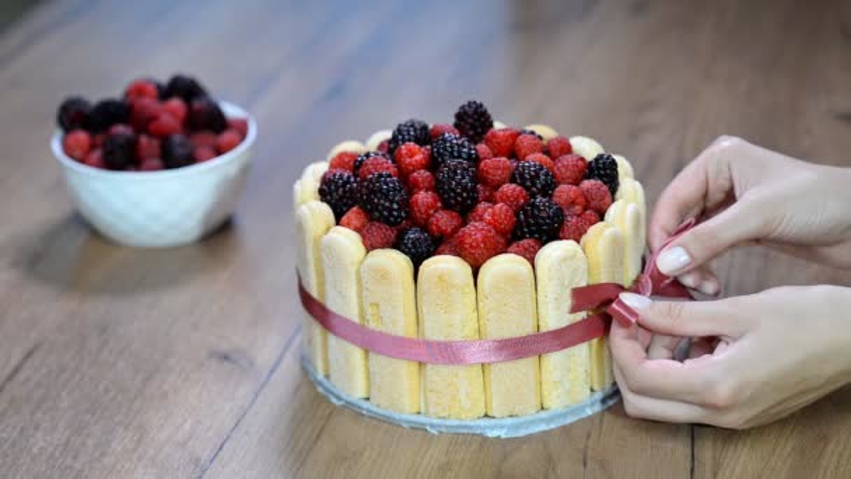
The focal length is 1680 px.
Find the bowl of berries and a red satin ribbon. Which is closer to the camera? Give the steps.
Bowl of berries: pixel (154, 161), depth ≈ 99.8 cm
Red satin ribbon: pixel (508, 343), depth ≈ 80.9 cm
Comparison: 80.9 < 99.8
Closer to the camera: red satin ribbon
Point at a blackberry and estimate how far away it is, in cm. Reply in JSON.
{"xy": [384, 198], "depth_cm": 81.5}
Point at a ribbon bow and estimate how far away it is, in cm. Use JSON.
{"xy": [638, 287], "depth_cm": 83.7}
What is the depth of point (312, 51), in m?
1.30
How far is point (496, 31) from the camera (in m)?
1.32
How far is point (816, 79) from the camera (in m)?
1.20
